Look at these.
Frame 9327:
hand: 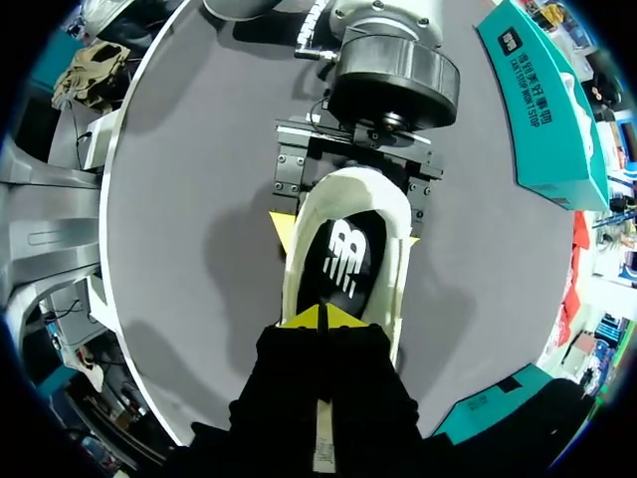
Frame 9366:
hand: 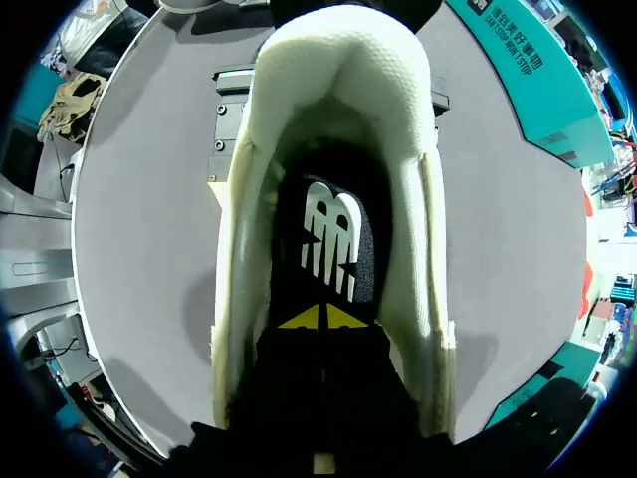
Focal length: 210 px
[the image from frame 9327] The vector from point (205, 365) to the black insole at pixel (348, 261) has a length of 248 millimetres.
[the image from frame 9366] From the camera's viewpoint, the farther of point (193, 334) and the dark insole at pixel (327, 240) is point (193, 334).
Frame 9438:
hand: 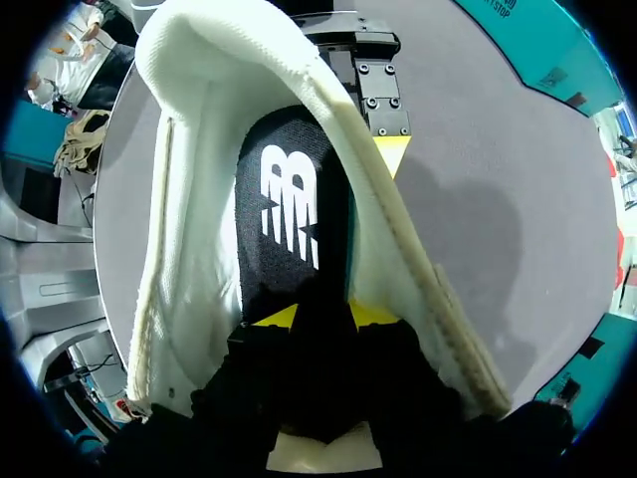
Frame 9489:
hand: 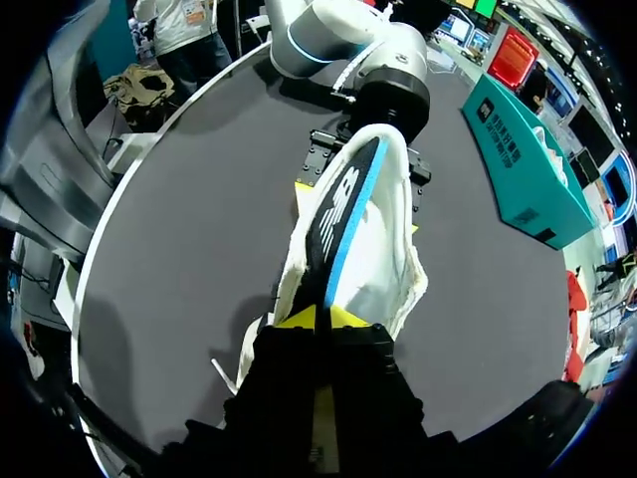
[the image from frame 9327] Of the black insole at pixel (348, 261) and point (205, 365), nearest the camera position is the black insole at pixel (348, 261).
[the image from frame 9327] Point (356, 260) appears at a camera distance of 165 millimetres.
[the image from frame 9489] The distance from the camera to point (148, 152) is 258 millimetres.
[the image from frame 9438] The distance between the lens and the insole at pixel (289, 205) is 113 millimetres.
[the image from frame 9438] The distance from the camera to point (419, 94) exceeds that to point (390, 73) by 46 millimetres.
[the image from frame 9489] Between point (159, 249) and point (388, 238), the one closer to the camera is point (388, 238).
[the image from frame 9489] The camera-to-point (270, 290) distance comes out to 195 millimetres.
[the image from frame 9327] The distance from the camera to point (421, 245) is 212 millimetres.
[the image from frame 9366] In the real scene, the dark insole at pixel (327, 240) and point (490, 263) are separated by 168 millimetres, point to point.
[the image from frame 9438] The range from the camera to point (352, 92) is 136 millimetres.
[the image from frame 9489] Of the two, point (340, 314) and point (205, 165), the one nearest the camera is point (340, 314).
